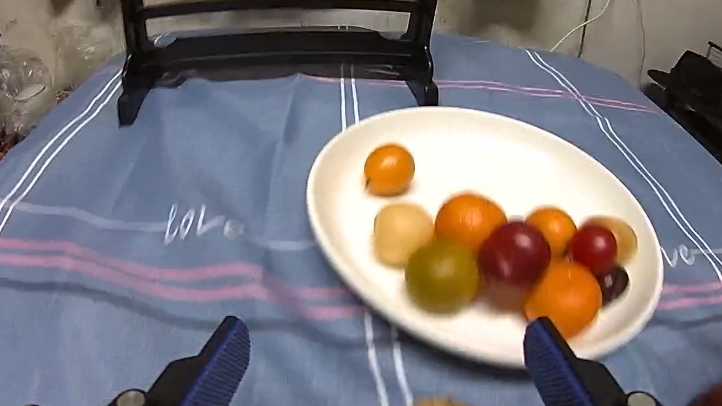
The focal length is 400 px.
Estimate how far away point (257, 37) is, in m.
0.417
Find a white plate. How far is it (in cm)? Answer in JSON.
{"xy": [499, 157], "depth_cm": 34.8}
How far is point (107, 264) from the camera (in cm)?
21.2
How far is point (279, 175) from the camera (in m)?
0.299
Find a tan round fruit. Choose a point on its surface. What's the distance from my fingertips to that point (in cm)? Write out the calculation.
Where the fingertips would meet: at (384, 315), depth ≈ 13.1 cm
Tan round fruit: at (401, 225), depth ≈ 22.8 cm
Ahead = object depth - fingertip depth = 22.8 - 13.1 = 9.7 cm
Right of the fingertips ≈ 0.9 cm
Down from the fingertips ≈ -2.6 cm
Straight-line distance = sqrt(ahead^2 + right^2 + down^2) = sqrt(9.7^2 + 0.9^2 + (-2.6)^2) = 10.1 cm
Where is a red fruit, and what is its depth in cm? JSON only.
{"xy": [594, 246], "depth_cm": 21.1}
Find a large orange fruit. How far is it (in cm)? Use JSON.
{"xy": [568, 293], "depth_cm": 19.5}
